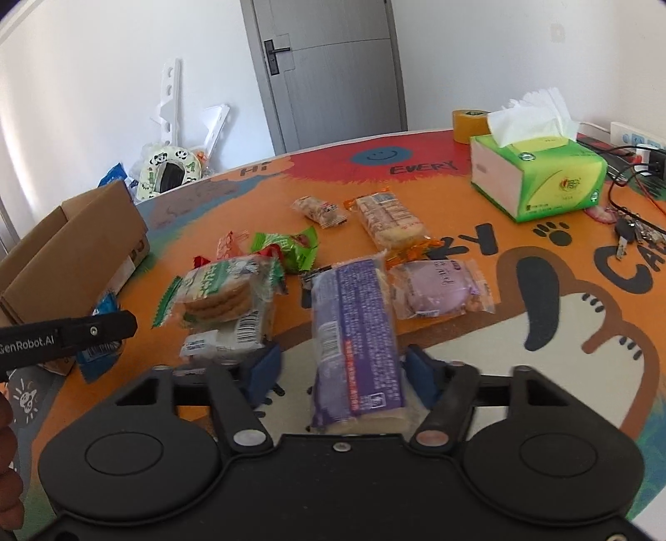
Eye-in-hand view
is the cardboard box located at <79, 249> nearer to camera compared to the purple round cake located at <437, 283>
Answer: No.
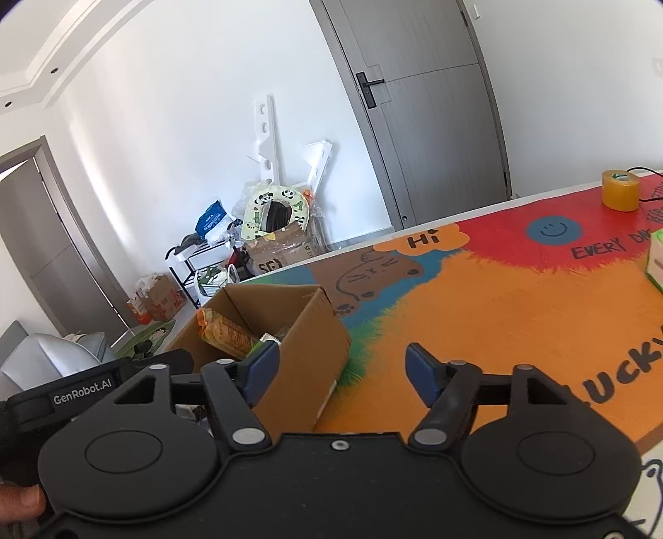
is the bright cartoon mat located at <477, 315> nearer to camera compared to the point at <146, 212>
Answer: Yes.
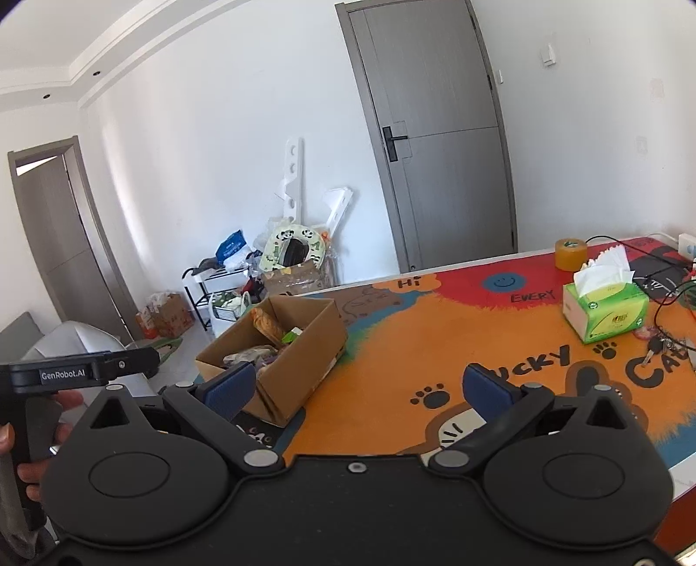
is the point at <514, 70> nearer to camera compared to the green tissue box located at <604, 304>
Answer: No.
